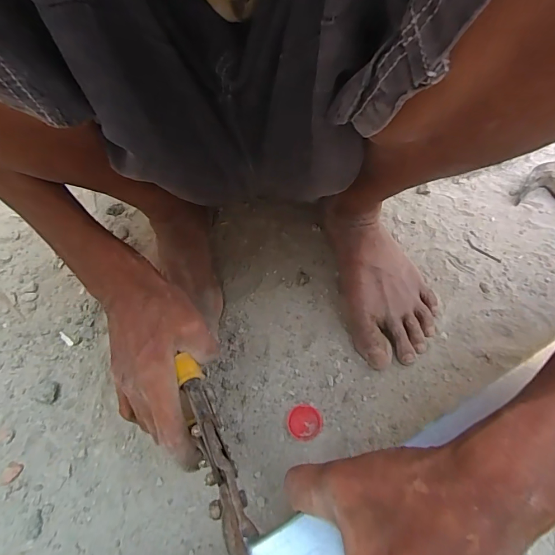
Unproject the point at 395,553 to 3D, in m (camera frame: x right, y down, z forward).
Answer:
(0.056, 0.131, 0.188)

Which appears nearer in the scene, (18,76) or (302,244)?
(18,76)

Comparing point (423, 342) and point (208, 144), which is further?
point (423, 342)

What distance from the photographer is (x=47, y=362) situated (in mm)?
415

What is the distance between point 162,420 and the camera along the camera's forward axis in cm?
26.7

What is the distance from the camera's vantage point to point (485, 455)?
0.174 meters

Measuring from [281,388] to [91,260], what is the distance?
20.9 cm

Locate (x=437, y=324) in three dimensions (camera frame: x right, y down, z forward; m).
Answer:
(0.167, 0.049, 0.413)

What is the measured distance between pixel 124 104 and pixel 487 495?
26.8cm

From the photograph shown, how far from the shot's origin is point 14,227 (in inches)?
20.74

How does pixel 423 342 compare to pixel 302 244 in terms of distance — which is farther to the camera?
pixel 302 244

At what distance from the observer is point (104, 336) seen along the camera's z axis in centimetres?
42.4

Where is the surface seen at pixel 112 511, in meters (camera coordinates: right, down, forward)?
(-0.140, 0.197, 0.334)

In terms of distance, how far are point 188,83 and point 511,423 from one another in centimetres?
25.8

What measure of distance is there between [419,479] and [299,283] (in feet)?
0.936

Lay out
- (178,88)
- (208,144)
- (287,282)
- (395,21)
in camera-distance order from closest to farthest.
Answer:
(395,21)
(178,88)
(208,144)
(287,282)

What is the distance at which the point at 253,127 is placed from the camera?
0.987 ft

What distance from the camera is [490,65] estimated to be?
14.9 cm

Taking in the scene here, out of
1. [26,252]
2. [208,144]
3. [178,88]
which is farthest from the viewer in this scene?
[26,252]

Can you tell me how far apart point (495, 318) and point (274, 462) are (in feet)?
0.895

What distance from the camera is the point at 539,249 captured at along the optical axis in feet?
1.543

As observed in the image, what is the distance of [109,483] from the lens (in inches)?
13.56

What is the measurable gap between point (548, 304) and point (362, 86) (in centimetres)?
38.2
